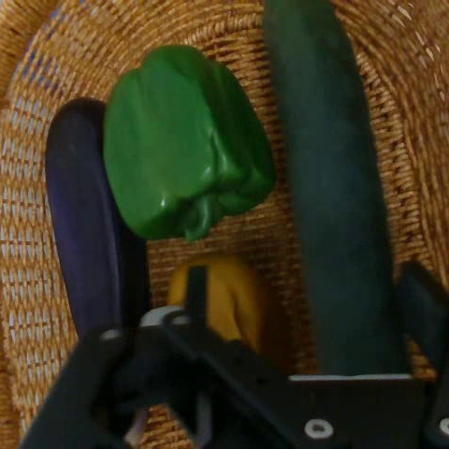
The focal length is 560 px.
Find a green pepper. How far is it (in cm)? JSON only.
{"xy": [184, 140], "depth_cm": 23.5}
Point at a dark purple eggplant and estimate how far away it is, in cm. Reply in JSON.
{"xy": [85, 235], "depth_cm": 27.4}
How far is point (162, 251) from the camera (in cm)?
30.2
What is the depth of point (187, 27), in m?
0.292
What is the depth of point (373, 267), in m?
0.188
